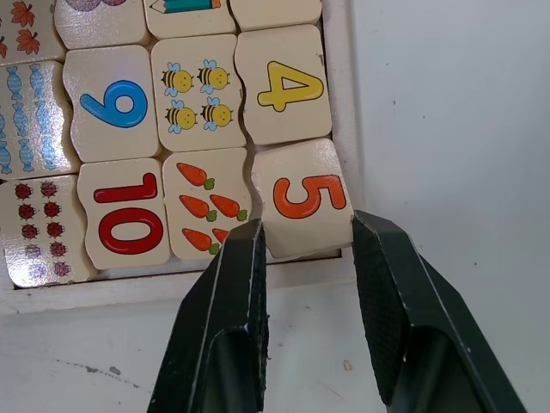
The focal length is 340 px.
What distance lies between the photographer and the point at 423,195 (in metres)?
0.112

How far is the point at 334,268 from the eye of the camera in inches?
4.46

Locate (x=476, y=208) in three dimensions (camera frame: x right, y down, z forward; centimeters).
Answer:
(7.0, 0.2, 11.3)

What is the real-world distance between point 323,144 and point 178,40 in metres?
0.056

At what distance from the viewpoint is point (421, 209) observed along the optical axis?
11.2 cm

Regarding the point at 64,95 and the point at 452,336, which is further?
the point at 64,95

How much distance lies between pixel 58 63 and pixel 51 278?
2.79 inches

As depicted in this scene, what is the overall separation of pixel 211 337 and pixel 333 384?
0.078 meters

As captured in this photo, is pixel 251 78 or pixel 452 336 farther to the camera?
pixel 251 78

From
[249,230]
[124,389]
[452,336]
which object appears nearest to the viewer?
[452,336]

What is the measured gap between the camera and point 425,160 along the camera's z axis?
11.1 centimetres

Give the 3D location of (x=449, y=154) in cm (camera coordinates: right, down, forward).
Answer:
(6.0, -1.6, 11.1)

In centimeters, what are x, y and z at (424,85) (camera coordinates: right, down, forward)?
(5.0, -3.9, 10.8)

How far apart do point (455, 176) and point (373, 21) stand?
0.190 feet

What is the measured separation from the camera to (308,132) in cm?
10.7

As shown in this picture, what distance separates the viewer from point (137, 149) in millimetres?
107

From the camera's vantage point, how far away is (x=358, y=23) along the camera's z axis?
0.106 metres

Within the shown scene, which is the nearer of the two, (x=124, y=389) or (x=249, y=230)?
(x=249, y=230)

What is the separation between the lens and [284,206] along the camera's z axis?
10.0cm

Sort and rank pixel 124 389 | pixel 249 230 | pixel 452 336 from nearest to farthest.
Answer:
1. pixel 452 336
2. pixel 249 230
3. pixel 124 389

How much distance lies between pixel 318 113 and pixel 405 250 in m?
0.053

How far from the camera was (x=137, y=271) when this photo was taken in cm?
11.5

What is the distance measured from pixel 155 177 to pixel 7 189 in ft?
0.167
